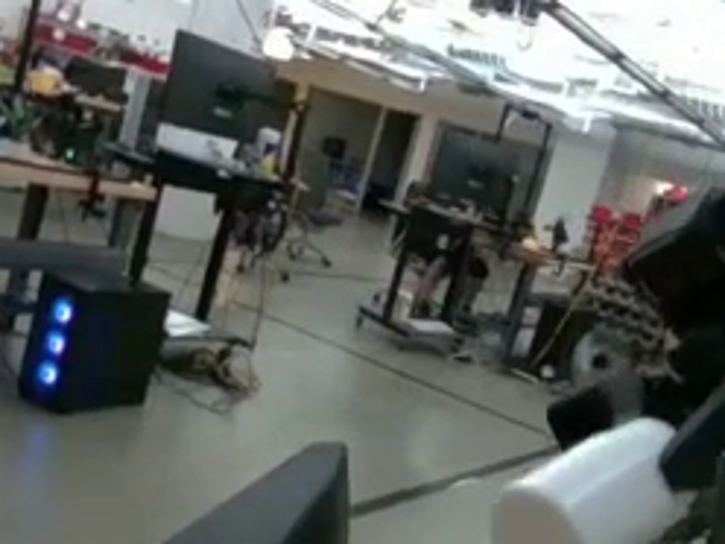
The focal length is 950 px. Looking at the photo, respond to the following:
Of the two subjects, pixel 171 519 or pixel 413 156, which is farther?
pixel 413 156

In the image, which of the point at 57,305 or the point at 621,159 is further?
the point at 621,159

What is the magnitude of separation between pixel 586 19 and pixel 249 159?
7.534 ft

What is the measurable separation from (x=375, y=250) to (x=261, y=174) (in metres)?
1.330

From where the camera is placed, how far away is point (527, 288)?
5.683 meters

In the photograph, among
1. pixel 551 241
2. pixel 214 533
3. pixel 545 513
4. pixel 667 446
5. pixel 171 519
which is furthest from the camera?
pixel 551 241

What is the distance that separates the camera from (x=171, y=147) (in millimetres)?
4757

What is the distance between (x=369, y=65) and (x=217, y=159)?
1.547 meters

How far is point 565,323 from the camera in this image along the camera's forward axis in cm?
555.3

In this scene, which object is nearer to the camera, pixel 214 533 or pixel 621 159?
pixel 214 533

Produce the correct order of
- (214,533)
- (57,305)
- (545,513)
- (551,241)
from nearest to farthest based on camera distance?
(214,533), (545,513), (57,305), (551,241)

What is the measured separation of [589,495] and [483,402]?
16.321 feet

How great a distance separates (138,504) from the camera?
10.089ft

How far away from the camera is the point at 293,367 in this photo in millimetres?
5169

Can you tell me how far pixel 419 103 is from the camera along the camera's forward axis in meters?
5.882

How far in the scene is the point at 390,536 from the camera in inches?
126.52

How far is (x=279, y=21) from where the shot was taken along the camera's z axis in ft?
19.720

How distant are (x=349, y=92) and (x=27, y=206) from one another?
7.741 ft

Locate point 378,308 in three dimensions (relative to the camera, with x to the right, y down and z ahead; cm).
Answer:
(11.7, 23.5, 596.8)

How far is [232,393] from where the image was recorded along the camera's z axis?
4.526 meters

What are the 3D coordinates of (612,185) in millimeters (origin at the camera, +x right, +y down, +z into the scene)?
(1561, -534, 5806)

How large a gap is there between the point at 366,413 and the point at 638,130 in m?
2.529

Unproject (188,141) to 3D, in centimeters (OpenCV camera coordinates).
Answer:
(-83.5, -63.0, 480.8)
